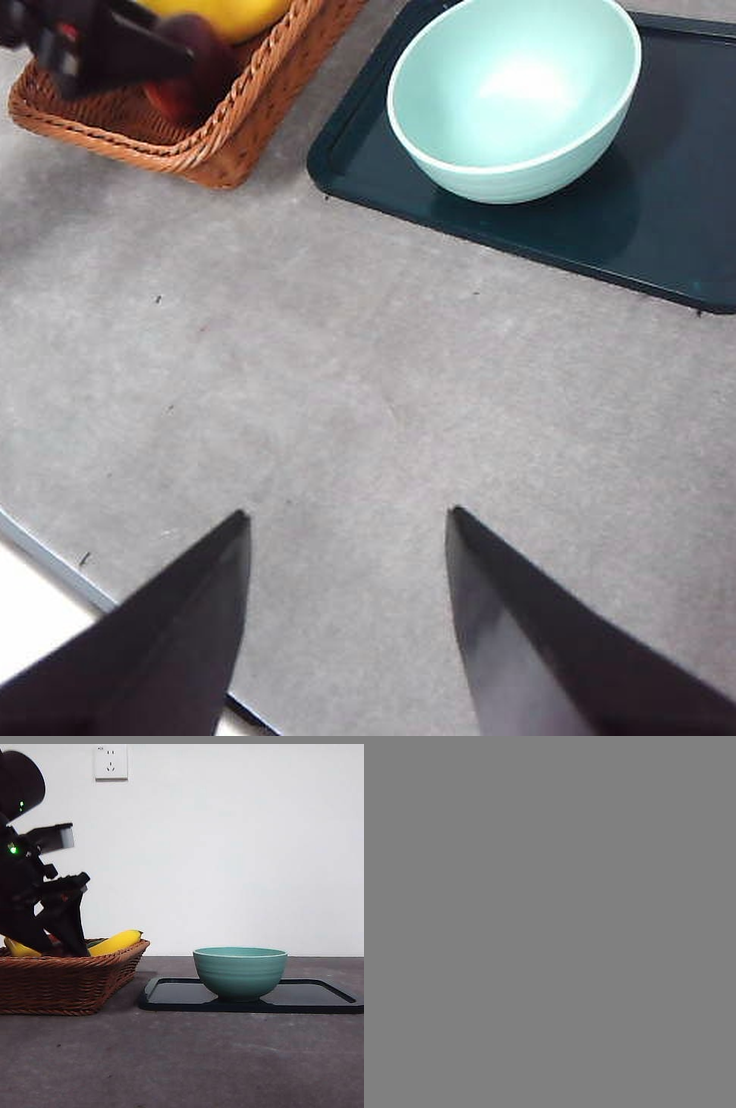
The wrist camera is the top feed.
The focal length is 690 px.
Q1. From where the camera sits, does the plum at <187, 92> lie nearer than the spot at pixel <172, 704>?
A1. No

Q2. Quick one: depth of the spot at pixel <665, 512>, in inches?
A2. 11.5 inches

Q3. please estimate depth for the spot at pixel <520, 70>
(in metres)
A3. 0.388 metres

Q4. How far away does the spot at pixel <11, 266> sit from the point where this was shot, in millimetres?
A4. 482 millimetres

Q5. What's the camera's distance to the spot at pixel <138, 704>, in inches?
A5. 2.9 inches

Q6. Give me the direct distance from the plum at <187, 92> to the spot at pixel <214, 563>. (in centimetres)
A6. 39.0 centimetres

